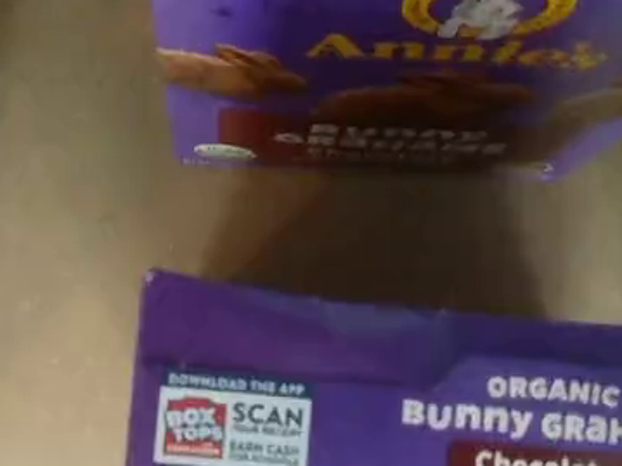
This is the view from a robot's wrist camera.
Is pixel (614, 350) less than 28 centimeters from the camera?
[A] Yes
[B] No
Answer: [A]
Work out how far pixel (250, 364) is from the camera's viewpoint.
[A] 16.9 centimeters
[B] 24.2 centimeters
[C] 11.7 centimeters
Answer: [A]
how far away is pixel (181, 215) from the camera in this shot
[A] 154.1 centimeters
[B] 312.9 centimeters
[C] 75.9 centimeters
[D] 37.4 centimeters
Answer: [D]
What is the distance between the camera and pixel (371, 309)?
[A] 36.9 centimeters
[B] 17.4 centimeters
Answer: [B]
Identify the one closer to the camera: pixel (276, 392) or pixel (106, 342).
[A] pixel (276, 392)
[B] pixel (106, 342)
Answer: [A]
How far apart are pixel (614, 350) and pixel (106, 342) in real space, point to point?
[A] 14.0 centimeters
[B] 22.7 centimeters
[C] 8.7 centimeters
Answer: [B]
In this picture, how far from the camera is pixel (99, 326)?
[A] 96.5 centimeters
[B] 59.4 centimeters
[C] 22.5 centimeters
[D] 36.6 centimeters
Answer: [D]
